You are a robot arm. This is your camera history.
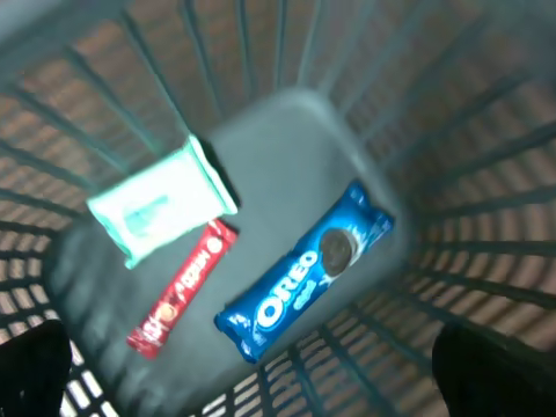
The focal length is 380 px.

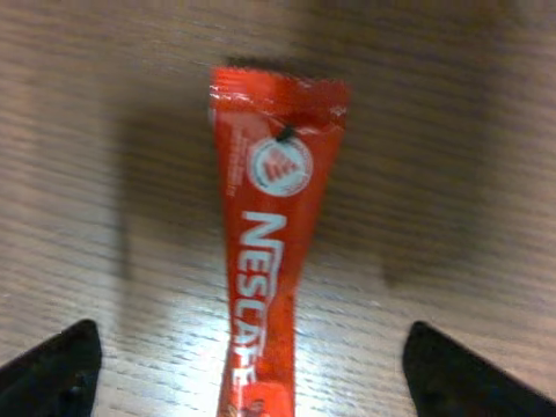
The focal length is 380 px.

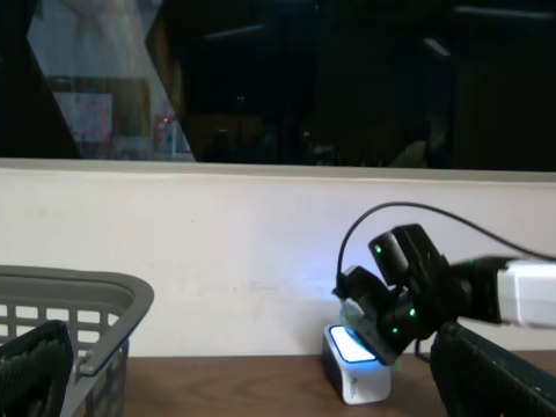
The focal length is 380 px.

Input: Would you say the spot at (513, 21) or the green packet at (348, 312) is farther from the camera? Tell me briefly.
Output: The spot at (513, 21) is further away.
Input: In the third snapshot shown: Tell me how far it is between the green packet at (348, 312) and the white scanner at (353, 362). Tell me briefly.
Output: Somewhere around 13.4 cm.
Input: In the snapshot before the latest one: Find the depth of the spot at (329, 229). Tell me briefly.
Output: Looks like 11.1 cm.
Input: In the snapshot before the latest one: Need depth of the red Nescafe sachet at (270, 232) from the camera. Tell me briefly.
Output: I'd say 9.6 cm.
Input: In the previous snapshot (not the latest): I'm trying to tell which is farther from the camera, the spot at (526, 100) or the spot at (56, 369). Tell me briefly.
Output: The spot at (526, 100) is deeper.
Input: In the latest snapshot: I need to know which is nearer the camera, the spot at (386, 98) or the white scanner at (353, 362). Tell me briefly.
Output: The white scanner at (353, 362) is closer.
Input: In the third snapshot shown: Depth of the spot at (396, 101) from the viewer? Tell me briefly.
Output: Its depth is about 74.6 cm.
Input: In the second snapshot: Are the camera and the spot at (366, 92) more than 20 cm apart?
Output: no
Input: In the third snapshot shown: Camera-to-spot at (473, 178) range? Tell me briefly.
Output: About 77.5 cm.
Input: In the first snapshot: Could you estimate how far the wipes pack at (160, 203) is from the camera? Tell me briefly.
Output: 36.9 cm from the camera.
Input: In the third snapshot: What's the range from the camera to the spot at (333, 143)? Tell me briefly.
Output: The spot at (333, 143) sits about 74.4 cm away.
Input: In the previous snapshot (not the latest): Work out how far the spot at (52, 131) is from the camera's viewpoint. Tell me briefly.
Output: Estimated at 10.2 cm.
